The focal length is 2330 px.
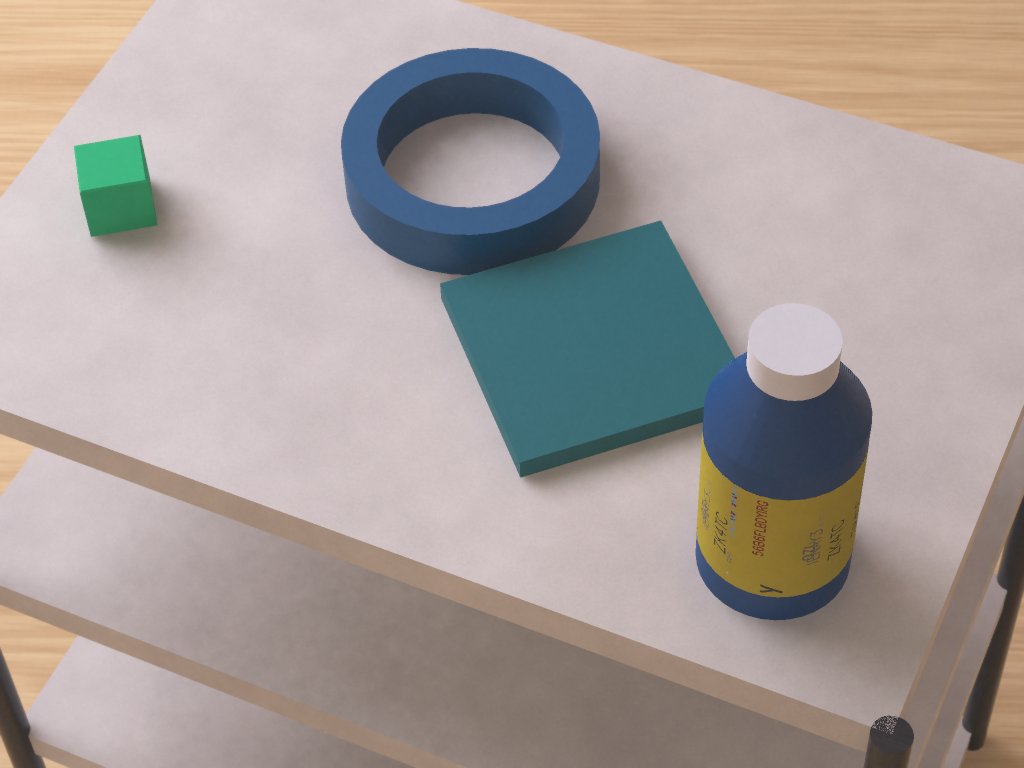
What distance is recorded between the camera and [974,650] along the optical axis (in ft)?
3.761

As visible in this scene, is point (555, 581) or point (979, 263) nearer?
point (555, 581)

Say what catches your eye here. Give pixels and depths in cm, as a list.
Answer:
- block (115,185): 92.7 cm

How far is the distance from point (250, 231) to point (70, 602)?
0.189 m

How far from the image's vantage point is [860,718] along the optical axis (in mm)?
798

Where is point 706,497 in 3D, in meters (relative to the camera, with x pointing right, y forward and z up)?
(0.067, 0.797, -0.039)

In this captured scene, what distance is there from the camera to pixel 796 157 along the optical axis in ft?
3.160

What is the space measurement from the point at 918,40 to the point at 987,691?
573 mm

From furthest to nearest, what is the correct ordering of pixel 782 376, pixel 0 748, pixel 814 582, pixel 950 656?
pixel 0 748, pixel 950 656, pixel 814 582, pixel 782 376

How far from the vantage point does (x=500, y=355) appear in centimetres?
89.0

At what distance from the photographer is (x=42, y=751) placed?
1.140m

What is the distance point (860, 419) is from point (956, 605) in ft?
0.841

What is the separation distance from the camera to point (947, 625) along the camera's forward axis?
98.8 centimetres

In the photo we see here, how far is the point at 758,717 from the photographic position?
37.92 inches

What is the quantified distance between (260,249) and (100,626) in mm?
187

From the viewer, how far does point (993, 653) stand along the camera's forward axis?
121.4 centimetres

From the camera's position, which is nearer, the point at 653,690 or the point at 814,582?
the point at 814,582

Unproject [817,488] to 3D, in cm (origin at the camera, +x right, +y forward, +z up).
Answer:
(10.0, 76.3, -3.4)
